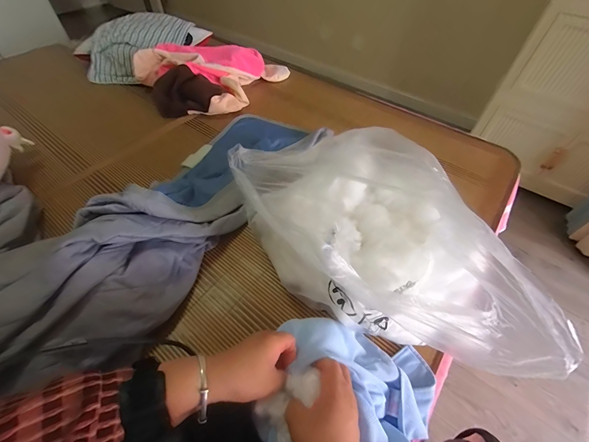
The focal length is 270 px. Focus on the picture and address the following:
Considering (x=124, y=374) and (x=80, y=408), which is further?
(x=124, y=374)

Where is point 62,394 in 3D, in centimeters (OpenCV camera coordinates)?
(-19.8, 14.8, 23.5)

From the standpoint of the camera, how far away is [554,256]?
127.2 cm

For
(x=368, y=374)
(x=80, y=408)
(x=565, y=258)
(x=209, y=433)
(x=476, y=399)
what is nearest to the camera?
(x=80, y=408)

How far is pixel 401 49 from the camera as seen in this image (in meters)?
1.828

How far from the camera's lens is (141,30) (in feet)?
3.187

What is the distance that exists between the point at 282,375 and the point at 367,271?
196 millimetres

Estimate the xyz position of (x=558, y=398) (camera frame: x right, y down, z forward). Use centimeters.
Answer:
(88.7, 59.8, 92.4)

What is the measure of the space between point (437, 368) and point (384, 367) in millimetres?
140

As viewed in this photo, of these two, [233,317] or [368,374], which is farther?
[233,317]

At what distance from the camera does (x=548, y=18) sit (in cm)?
105.3

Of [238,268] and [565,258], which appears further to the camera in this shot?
[565,258]

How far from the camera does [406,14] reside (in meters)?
1.648

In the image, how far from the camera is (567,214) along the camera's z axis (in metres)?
1.343

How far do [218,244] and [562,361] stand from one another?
1.811ft

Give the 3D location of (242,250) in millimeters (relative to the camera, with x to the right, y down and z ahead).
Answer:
(-111, 64, 593)

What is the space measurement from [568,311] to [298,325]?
1.304m

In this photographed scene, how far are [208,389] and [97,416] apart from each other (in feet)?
0.297

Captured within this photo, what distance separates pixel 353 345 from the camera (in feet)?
1.362

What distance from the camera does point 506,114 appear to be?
1314 mm

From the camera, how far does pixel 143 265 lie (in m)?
0.465

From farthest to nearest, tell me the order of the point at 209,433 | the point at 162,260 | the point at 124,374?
the point at 162,260 → the point at 209,433 → the point at 124,374

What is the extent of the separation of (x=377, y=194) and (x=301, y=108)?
26.90 inches
